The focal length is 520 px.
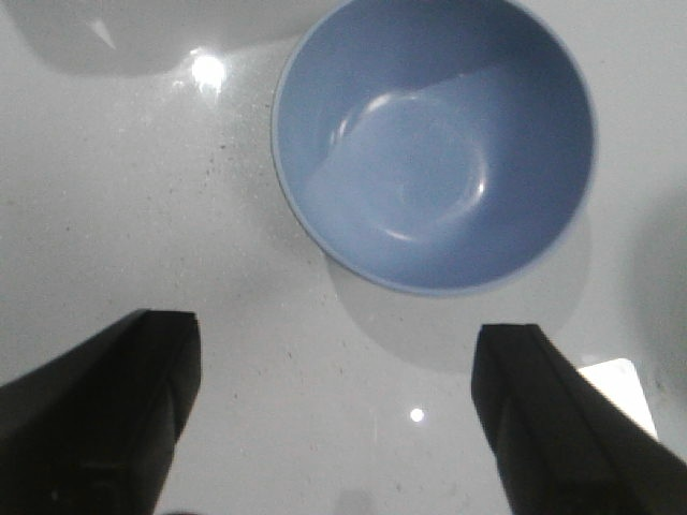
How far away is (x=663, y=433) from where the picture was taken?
25.6cm

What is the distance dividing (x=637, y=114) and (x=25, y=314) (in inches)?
13.06

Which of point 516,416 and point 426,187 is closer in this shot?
point 516,416

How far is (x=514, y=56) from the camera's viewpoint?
0.247m

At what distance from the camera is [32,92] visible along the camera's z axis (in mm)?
284

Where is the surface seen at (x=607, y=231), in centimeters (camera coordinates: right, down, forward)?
(13.5, -0.1, 27.2)

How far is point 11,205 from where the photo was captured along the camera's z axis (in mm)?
273

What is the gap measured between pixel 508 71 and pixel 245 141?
0.448 feet

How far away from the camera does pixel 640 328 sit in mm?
264

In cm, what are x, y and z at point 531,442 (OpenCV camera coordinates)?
(2.8, 3.1, 7.8)

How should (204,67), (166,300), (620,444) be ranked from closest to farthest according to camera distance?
1. (620,444)
2. (166,300)
3. (204,67)

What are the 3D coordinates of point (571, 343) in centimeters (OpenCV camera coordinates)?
(11.3, 5.5, 26.3)

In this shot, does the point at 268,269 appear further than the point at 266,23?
No

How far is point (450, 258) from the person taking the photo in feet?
0.824

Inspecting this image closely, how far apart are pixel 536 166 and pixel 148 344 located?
0.655ft

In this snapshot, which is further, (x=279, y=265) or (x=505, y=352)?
(x=279, y=265)

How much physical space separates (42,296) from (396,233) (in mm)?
181

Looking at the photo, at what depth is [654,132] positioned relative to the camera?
0.921 feet

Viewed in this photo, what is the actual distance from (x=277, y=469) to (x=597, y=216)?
0.204 metres

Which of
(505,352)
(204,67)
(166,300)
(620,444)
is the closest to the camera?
(620,444)

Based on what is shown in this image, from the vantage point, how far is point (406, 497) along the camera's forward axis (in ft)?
0.823

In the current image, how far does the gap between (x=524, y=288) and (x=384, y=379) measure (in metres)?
0.084

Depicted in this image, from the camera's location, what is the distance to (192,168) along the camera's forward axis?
0.277 meters
